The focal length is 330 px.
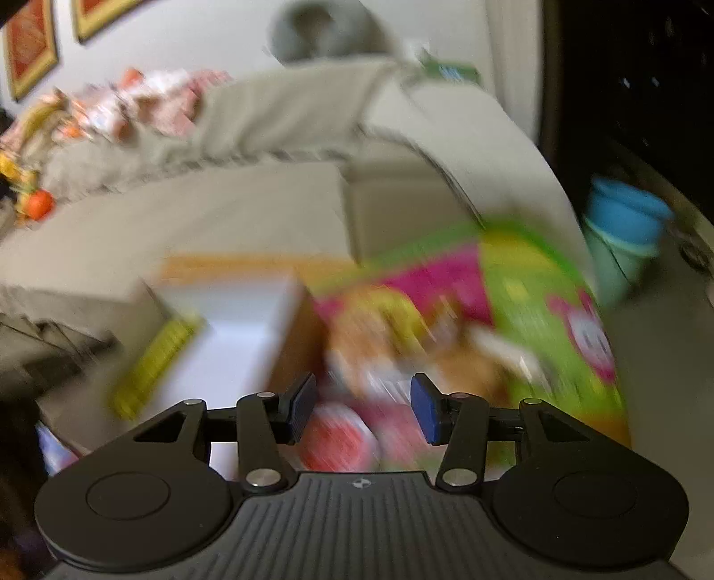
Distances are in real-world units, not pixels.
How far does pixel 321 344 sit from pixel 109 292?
1.845ft

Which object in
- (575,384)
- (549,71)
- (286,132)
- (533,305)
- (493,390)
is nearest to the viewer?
(493,390)

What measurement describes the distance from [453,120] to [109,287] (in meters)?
0.719

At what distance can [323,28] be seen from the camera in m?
0.770

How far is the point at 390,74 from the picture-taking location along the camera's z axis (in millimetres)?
726

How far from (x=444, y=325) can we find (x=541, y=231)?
188 mm

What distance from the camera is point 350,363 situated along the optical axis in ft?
0.818

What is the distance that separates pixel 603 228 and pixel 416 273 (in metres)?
0.836

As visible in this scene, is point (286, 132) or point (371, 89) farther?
point (286, 132)

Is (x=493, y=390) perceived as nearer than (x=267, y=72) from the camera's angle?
Yes

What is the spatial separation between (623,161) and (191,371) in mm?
3085

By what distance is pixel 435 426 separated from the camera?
0.089 metres

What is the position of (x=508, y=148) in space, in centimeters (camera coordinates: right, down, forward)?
(17.1, -18.0, 33.3)

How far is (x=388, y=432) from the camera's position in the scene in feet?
0.766

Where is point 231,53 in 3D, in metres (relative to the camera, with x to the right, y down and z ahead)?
(-0.456, -0.871, 0.855)

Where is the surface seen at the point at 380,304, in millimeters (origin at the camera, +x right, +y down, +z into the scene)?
(19, 1, 337)

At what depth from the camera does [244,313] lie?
0.996 feet

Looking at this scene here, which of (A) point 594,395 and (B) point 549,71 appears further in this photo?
(B) point 549,71

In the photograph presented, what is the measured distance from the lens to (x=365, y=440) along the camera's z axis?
219 millimetres

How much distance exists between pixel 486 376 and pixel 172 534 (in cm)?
22.0

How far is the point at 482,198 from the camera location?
0.322 metres

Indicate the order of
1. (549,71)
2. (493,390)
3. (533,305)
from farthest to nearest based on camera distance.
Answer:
(549,71) > (533,305) > (493,390)

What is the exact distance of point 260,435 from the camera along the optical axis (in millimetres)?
71
